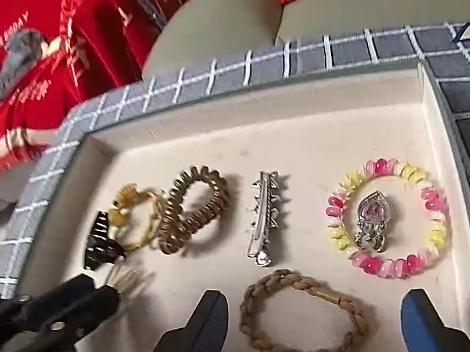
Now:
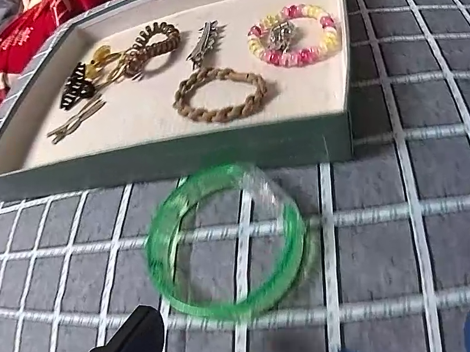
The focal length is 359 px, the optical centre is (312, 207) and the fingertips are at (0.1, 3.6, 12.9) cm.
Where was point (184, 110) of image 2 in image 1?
[259, 342]
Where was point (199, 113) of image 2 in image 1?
out of view
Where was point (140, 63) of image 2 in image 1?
[182, 235]
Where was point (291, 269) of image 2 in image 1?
out of view
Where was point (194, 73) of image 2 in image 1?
[263, 276]
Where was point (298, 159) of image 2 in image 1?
out of view
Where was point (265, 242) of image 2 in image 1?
out of view
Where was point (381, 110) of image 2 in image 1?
out of view
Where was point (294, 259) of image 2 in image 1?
out of view
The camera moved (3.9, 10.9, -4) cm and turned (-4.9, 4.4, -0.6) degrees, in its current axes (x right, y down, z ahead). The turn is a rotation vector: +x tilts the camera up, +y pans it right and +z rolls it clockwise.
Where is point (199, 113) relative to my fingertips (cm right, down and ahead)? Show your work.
In image 1: out of view, so can't triangulate
Depth ≈ 20.0 cm
Right of the camera ≈ -6.7 cm
Down from the camera ≈ -5.6 cm
From the fingertips = (right, down, depth) - fingertips = (-6.7, -5.6, 20.0) - (0.1, 3.6, 12.9) = (-6.8, -9.2, 7.1) cm
Would closing now pinch that exact spot? no
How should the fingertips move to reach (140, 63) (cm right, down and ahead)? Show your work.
In image 1: (182, 235)
Lens distortion: too large to triangulate
Depth ≈ 23.3 cm
Right of the camera ≈ -13.1 cm
Down from the camera ≈ -11.0 cm
From the fingertips = (right, down, depth) - fingertips = (-13.1, -11.0, 23.3) - (0.1, 3.6, 12.9) = (-13.2, -14.6, 10.4) cm
Would closing now pinch that exact spot? no
